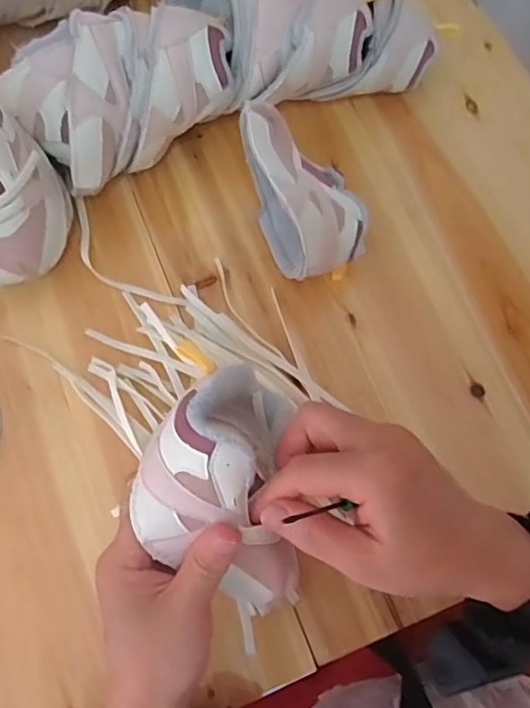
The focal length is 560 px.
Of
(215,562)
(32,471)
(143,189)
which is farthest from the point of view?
(143,189)

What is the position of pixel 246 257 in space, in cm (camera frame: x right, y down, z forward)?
(-1.4, -7.8, 46.1)

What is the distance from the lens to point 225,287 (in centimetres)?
45.0

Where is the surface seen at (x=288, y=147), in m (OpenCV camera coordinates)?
(0.017, -0.146, 0.403)

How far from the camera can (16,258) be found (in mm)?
411

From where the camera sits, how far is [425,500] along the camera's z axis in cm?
25.4

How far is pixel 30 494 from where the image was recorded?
0.394 m

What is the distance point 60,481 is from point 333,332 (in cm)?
22.9

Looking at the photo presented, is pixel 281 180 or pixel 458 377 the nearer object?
pixel 281 180

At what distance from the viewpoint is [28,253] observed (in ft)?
1.355

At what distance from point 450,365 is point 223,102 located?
27.2cm

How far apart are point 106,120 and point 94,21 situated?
67mm

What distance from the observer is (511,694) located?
1.435ft

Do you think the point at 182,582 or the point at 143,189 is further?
the point at 143,189

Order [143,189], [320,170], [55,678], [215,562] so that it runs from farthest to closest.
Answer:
[143,189] → [320,170] → [55,678] → [215,562]

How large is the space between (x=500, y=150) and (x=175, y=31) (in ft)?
0.952

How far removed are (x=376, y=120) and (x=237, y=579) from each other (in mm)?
413

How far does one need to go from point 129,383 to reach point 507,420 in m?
0.283

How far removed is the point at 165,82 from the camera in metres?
0.419

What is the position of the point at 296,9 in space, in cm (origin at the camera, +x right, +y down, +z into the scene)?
(2.4, -25.2, 42.2)

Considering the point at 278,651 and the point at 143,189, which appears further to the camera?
the point at 143,189

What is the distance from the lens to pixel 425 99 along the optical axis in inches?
21.01

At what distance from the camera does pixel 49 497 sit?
0.393 meters
